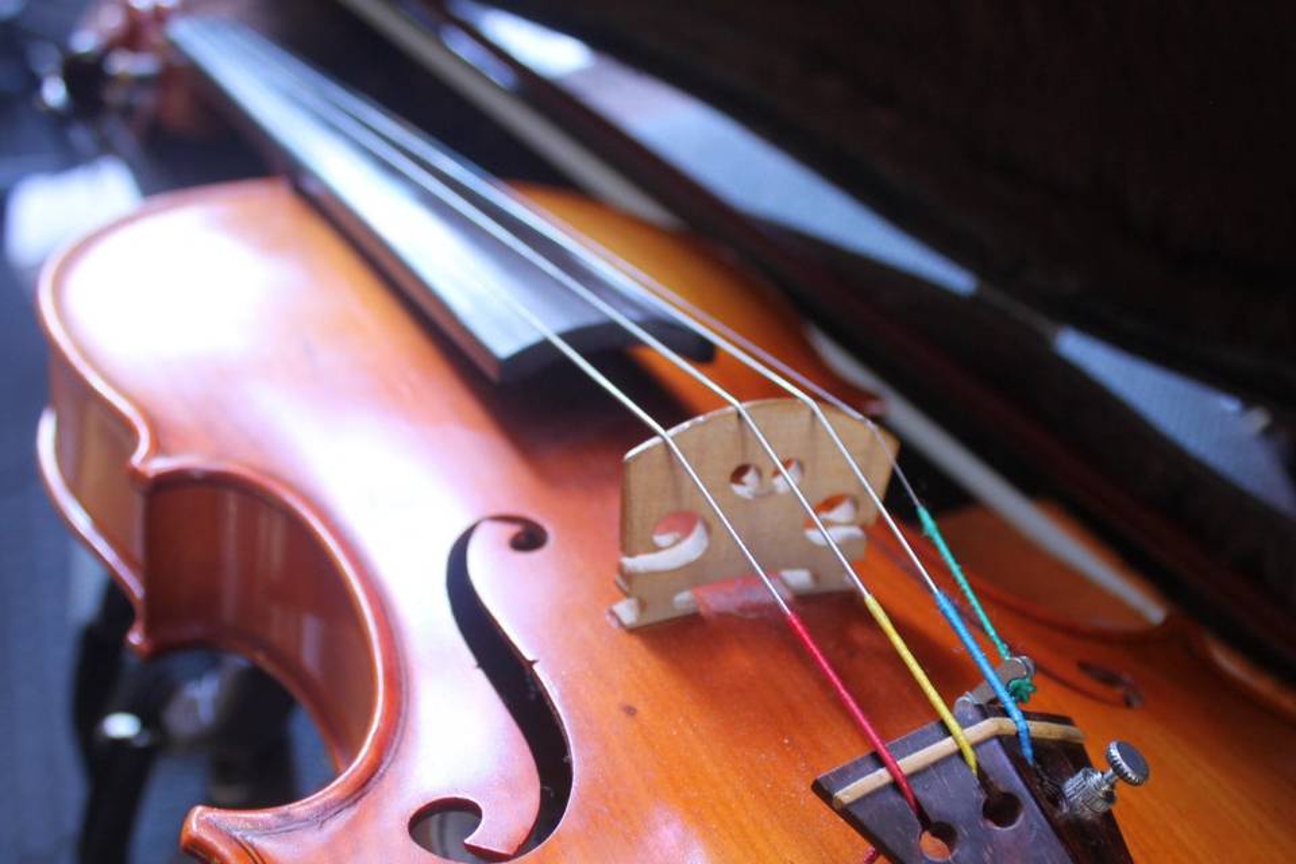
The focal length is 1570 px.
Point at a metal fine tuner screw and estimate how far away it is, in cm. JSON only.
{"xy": [1103, 785], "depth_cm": 19.1}
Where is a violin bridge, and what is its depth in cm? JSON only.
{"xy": [748, 502], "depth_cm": 23.2}
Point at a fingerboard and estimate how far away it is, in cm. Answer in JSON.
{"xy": [423, 211], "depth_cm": 32.8}
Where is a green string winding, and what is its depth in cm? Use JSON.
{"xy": [967, 590], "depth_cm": 22.9}
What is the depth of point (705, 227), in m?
0.383
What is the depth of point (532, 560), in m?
0.246
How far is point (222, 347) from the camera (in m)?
0.304
